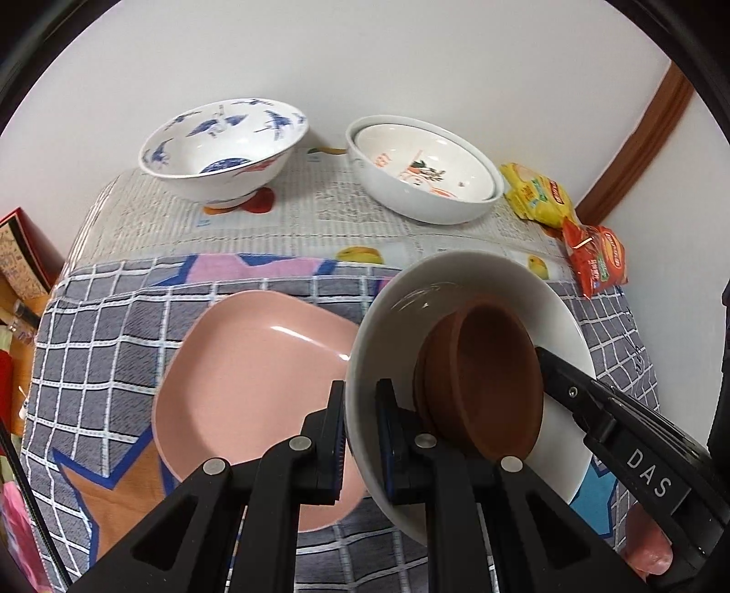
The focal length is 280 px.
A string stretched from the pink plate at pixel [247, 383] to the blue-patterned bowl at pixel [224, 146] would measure 29.5 centimetres.
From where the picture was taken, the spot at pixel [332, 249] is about 26.5 centimetres away.
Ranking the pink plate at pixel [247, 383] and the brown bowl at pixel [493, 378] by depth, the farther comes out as the pink plate.
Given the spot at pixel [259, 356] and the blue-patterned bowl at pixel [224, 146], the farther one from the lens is the blue-patterned bowl at pixel [224, 146].
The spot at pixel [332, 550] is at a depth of 13.9 centimetres.
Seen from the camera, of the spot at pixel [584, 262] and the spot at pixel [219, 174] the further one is the spot at pixel [584, 262].
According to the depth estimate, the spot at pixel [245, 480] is 6.3 centimetres from the camera.
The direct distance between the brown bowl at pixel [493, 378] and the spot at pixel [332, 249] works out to 19.6 centimetres.
